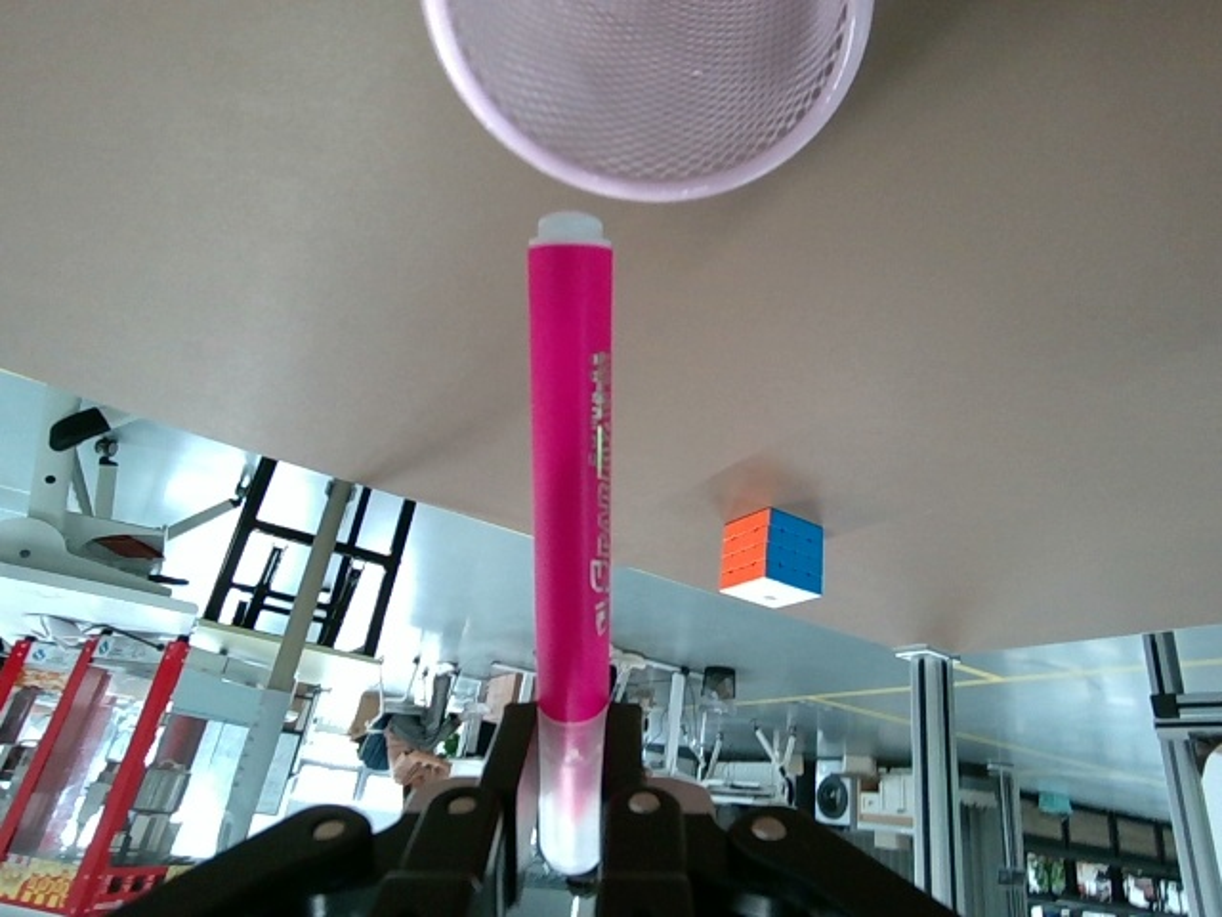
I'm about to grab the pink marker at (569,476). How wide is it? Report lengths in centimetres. 1.4 cm
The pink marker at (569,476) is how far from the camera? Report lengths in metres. 0.131 m
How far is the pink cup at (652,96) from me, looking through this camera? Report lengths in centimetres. 18.7 cm
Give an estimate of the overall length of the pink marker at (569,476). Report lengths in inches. 5.0 in
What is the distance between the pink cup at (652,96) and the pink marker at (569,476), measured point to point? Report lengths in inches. 4.4 in
